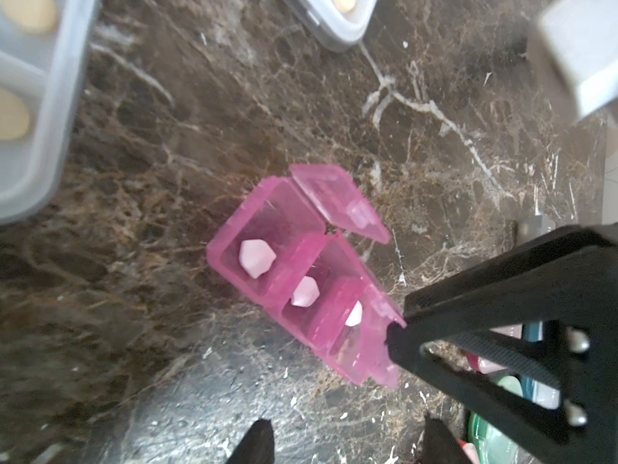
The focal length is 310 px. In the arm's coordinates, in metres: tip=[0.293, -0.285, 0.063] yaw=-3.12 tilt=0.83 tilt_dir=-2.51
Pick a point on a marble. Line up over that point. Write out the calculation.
Marble: at (81, 337)
Spot straight below the gripper: (264, 384)
Error right in the picture ~ -0.059 m
Error up in the picture ~ 0.029 m
Picture right, in the arm's axes = (cos(yaw), sin(yaw)) = (cos(-3.12), sin(-3.12)) = (-1.000, -0.022)
Picture up, in the arm's axes = (-sin(yaw), cos(yaw)) = (0.022, -1.000)
Move = error right * picture right + error up * picture up = -0.059 * (-1.000, -0.022) + 0.029 * (0.022, -1.000) = (0.060, -0.028) m
Target = tip + move = (0.293, -0.285) + (0.060, -0.028) = (0.353, -0.313) m
Length of the move = sqrt(0.060**2 + (-0.028)**2) = 0.066 m
Lined up before moving (within 0.02 m)? 0.066 >= 0.02, so no
